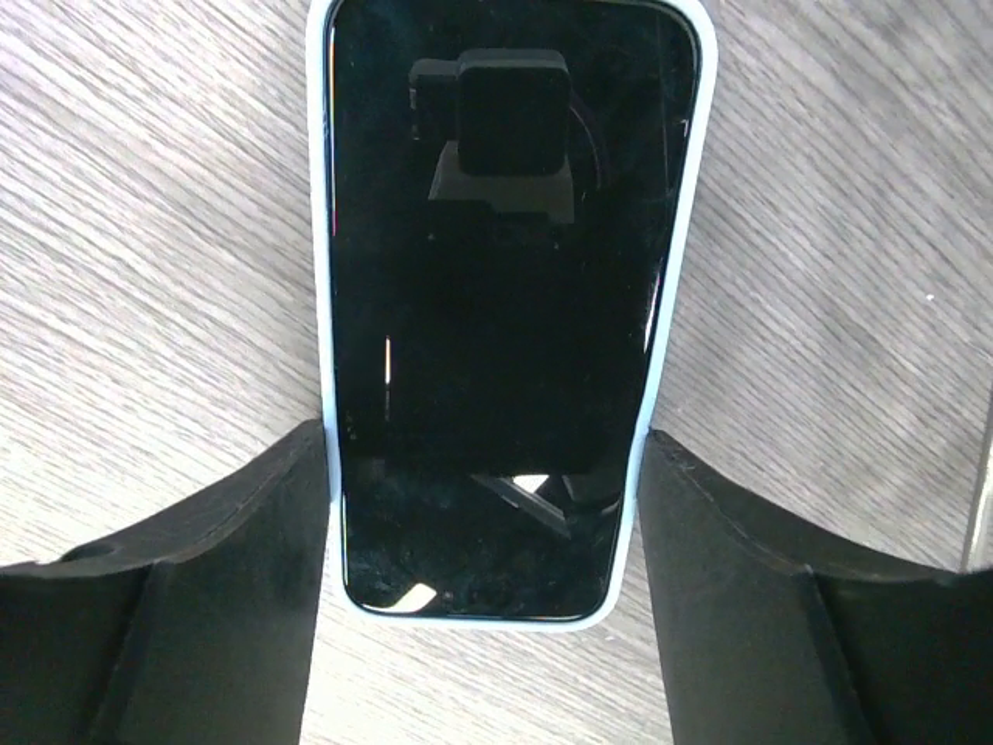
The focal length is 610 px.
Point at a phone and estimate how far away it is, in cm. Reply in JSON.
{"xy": [508, 146], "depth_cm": 11.8}
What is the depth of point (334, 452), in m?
0.141
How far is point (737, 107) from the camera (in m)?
0.127
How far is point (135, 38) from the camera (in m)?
0.118
